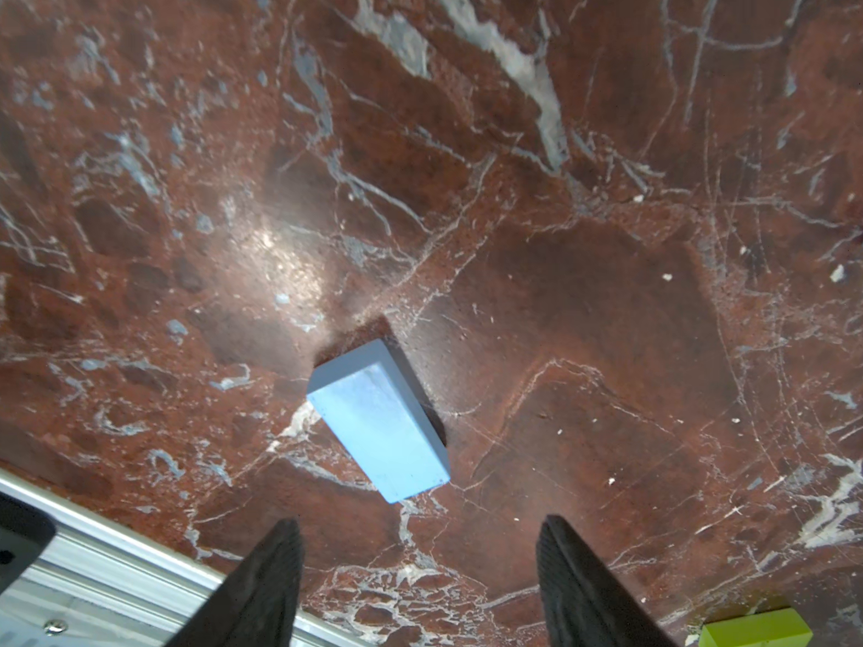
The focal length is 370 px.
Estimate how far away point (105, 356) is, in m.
0.129
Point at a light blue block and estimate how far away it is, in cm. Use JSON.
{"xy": [380, 420], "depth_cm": 13.0}
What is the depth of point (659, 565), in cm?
21.6
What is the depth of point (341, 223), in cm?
11.3
